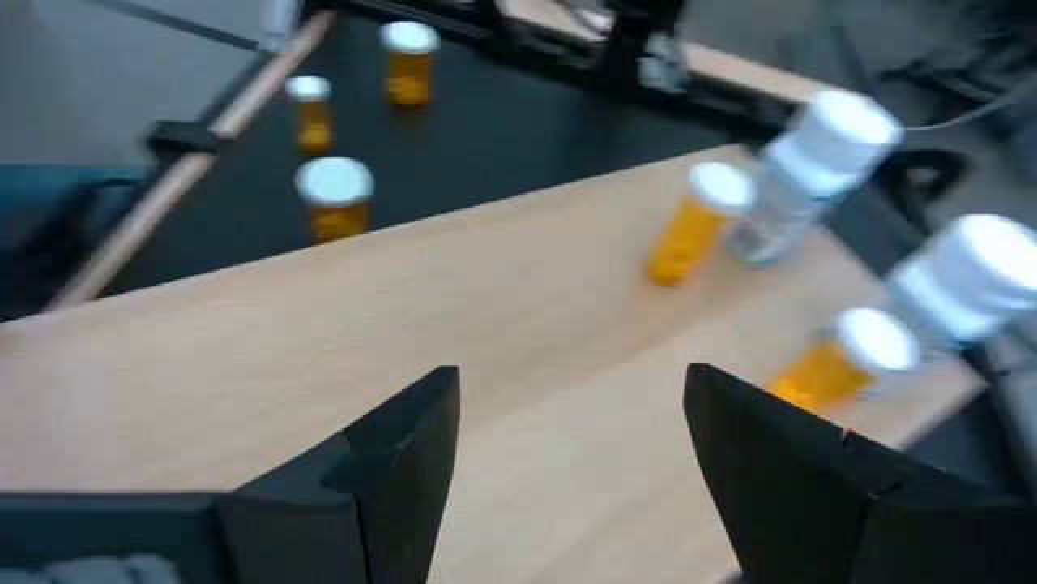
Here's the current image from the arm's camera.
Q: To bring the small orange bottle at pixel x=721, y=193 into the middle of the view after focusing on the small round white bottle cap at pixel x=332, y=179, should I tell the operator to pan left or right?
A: right
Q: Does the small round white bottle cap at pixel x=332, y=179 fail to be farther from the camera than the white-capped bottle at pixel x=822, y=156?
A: no
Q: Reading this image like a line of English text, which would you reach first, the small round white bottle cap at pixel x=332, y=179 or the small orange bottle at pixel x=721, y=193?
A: the small round white bottle cap
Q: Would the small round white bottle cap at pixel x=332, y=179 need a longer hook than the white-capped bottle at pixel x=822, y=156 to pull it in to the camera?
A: yes
